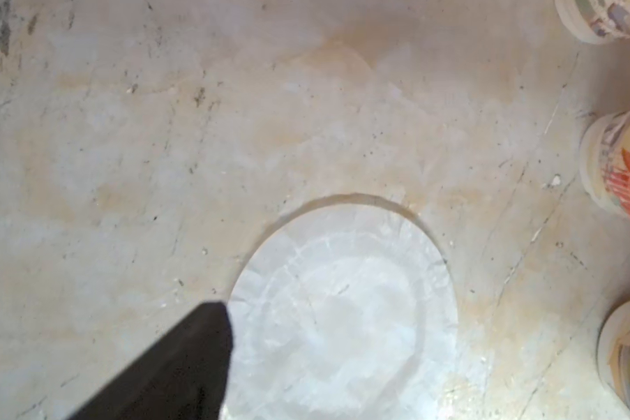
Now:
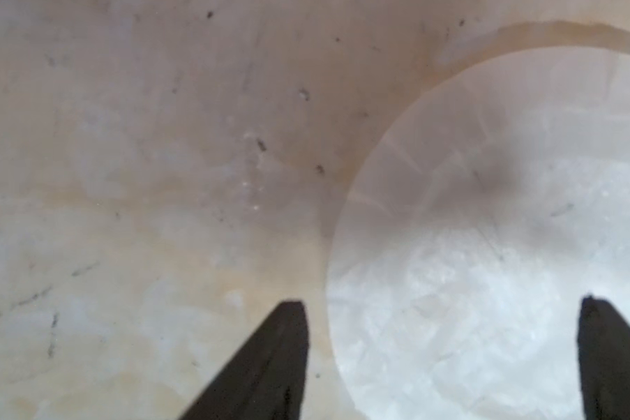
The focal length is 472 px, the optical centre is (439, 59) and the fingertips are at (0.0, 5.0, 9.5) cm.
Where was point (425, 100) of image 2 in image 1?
[267, 242]
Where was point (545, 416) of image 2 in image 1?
[349, 415]
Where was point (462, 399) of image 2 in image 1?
[299, 414]
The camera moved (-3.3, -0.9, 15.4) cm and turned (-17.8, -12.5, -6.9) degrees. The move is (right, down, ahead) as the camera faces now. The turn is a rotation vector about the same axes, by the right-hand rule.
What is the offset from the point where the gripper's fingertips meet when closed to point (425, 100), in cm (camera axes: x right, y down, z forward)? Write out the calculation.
In image 1: (267, 242)
Lens distortion: small
Corrected for the turn = (267, 242) rotated by (17.8, 12.5, 6.9) degrees = (374, 68)
Shift in x = 374 − 425 = -51 px
Pixels from centre = 374 − 439 = -65 px
Depth = (focal length × move right − pixels from centre × move ahead) / shift = (472 × (-3.3) − (-65) × 15.4) / (-51) = (-1557.6 − (-1001)) / (-51) = -556.6 / (-51) = 10.9 cm
Right of the camera = (x − centre x) × depth / focal length = (425 − 439) × 10.9 / 472 = -0.3 cm
Down from the camera = (y − centre y) × depth / focal length = (100 − 59) × 10.9 / 472 = 0.9 cm
From the fingertips = (right, down, depth) − fingertips = (-0.3, 0.9, 10.9) − (0.0, 5.0, 9.5) = (-0.3, -4.1, 1.4) cm
Between the fingers? no
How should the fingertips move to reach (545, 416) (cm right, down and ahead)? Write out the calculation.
In image 1: (349, 415)
Lens distortion: small
Corrected for the turn = (349, 415) rotated by (17.8, 12.5, 6.9) degrees = (432, 214)
Shift in y = 214 − 416 = -202 px
Pixels from centre = 214 − 59 = 155 px
Depth = (focal length × move down − pixels from centre × move ahead) / shift = (472 × (-0.9) − 155 × 15.4) / (-202) = (-424.8 − 2387) / (-202) = -2811.8 / (-202) = 13.9 cm
Right of the camera ≈ 3.2 cm
Down from the camera ≈ 9.9 cm
From the fingertips = (right, down, depth) − fingertips = (3.2, 9.9, 13.9) − (0.0, 5.0, 9.5) = (3.2, 4.9, 4.4) cm
Between the fingers? no
